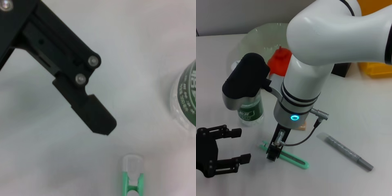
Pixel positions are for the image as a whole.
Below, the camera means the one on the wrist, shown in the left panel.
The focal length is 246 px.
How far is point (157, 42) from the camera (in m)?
0.213
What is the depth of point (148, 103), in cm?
20.2
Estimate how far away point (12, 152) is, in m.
0.202
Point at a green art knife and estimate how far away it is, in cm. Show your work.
Pixel: (132, 179)
Edges: (122, 175), (143, 175)
Size in the image = 143 - 122 = 21 px
True size ≈ 1.5 cm
Depth = focal length · true size / size in the image = 246 · 1.5 / 21 = 17.6 cm
